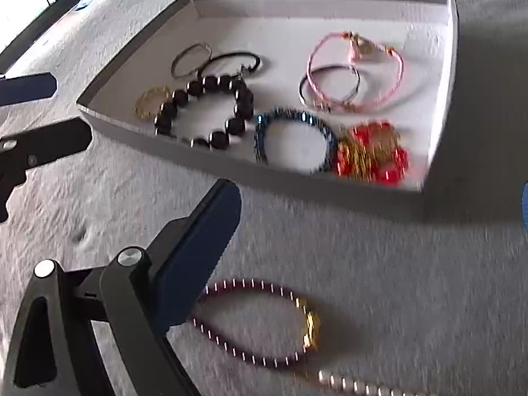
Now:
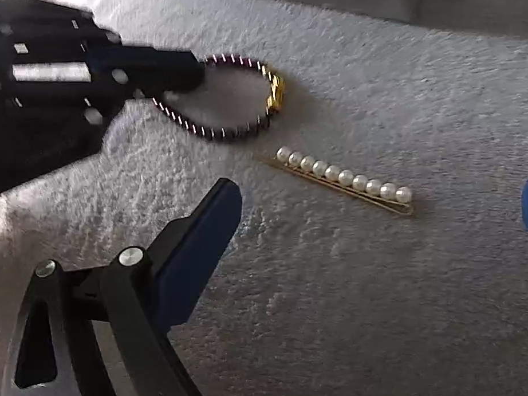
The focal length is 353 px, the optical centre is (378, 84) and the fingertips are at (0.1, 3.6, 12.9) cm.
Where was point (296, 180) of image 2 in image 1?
out of view
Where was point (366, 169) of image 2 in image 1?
[398, 383]
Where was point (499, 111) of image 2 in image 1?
[508, 311]
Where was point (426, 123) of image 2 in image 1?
[445, 333]
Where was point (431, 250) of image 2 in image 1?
out of view
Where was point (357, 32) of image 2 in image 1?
[366, 239]
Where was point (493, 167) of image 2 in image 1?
[505, 363]
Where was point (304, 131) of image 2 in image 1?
[339, 353]
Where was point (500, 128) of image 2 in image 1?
[510, 328]
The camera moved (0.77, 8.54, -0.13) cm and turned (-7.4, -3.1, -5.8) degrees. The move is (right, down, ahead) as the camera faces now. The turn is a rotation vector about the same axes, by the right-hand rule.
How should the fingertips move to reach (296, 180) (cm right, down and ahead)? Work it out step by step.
Match in image 1: out of view, so can't triangulate
Estimated depth ≈ 13.0 cm
Right of the camera ≈ -3.2 cm
Down from the camera ≈ 3.7 cm
From the fingertips = (right, down, depth) − fingertips = (-3.2, 3.7, 13.0) − (0.1, 3.6, 12.9) = (-3.3, 0.1, 0.1) cm
Between the fingers? maybe
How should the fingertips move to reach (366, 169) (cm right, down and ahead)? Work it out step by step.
Match in image 1: (398, 383)
Lens distortion: too large to triangulate
Estimated depth ≈ 13.3 cm
Right of the camera = (x − centre x) × depth ÷ focal length = (366 − 378) × 13.3 ÷ 353 = -0.5 cm
Down from the camera = (y − centre y) × depth ÷ focal length = (169 − 84) × 13.3 ÷ 353 = 3.2 cm
From the fingertips = (right, down, depth) − fingertips = (-0.5, 3.2, 13.3) − (0.1, 3.6, 12.9) = (-0.6, -0.4, 0.4) cm
Between the fingers? yes
